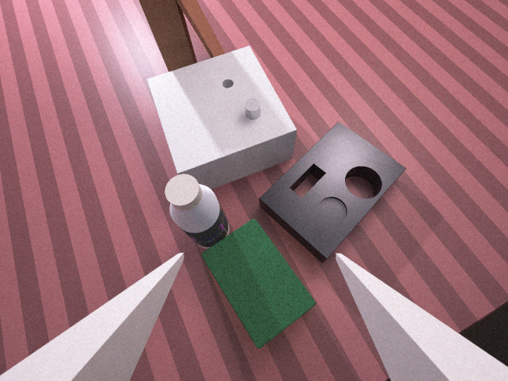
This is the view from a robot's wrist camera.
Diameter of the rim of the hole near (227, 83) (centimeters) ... 1.5
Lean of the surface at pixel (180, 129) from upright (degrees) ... 90
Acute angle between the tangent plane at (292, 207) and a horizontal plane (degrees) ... 0
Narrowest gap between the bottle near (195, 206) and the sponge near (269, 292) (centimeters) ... 0.5
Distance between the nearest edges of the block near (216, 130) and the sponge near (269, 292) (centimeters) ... 7.5
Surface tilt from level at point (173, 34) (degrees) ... 90
